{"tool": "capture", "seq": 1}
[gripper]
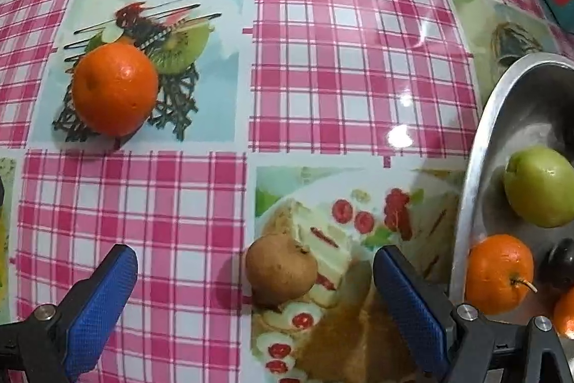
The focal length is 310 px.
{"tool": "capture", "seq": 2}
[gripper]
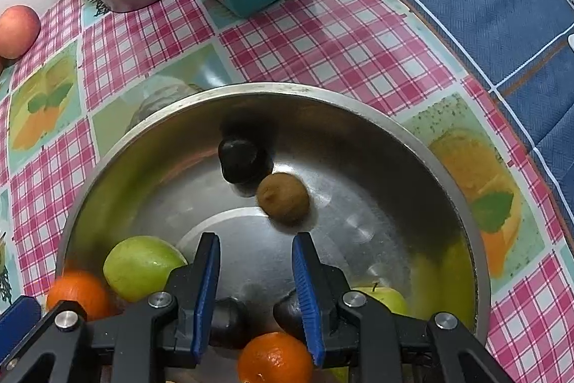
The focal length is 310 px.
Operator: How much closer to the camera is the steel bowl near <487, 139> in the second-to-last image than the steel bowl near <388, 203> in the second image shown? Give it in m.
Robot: 0.050
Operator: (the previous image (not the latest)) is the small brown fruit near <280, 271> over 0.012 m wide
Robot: Yes
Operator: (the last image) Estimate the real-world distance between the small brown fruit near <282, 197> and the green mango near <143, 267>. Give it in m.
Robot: 0.078
